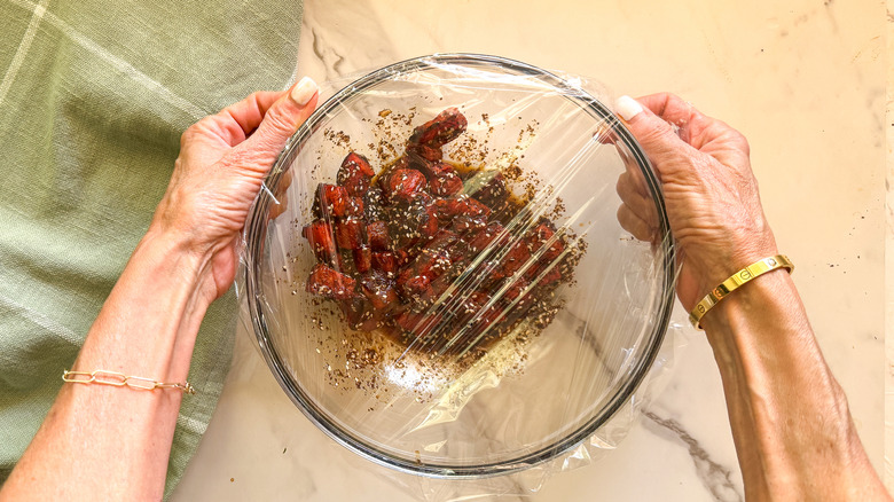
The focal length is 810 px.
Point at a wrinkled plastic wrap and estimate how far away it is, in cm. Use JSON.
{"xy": [460, 271], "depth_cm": 43.8}
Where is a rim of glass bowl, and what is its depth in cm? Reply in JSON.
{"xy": [321, 414], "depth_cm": 45.1}
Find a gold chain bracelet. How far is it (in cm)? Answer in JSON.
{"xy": [122, 381], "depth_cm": 43.5}
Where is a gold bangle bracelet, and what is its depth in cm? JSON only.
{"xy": [737, 283], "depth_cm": 43.0}
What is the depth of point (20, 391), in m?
0.496
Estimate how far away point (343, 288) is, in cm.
43.5
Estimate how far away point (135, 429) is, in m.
0.438
